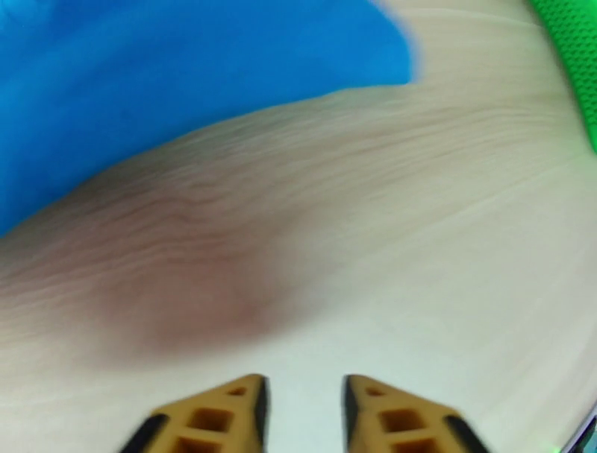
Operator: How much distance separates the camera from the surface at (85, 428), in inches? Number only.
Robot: 3.9
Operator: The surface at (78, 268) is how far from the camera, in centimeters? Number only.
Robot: 10.3
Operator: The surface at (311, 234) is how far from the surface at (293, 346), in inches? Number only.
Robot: 1.8
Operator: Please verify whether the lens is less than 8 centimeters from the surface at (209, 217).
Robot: no
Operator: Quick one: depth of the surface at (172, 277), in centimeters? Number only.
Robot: 11.3
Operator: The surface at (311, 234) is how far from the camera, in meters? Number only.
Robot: 0.126
